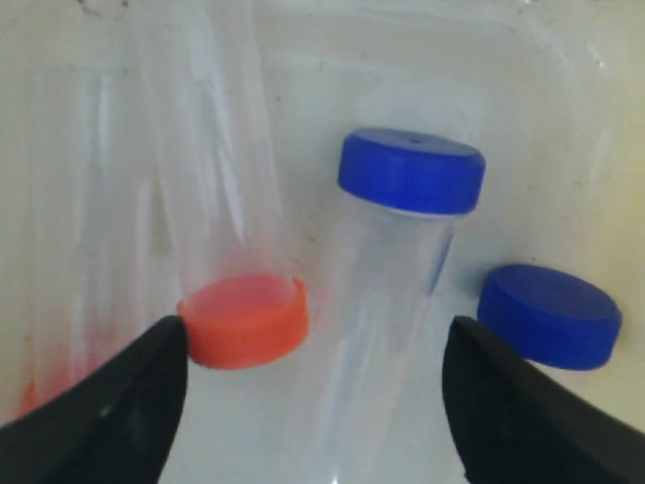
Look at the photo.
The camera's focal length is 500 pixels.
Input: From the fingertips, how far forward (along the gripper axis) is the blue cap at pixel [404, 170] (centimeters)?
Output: About 1.3cm.
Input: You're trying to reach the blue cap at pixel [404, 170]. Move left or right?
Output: From what I can see, right.
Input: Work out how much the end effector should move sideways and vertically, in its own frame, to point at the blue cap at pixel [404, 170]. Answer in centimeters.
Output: You'd move 2.0cm right and 4.2cm up.
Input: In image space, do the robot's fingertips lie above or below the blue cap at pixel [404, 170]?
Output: In the photo, the robot's fingertips are below the blue cap at pixel [404, 170].
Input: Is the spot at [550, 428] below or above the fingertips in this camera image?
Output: In the camera image, the spot at [550, 428] is below the fingertips.
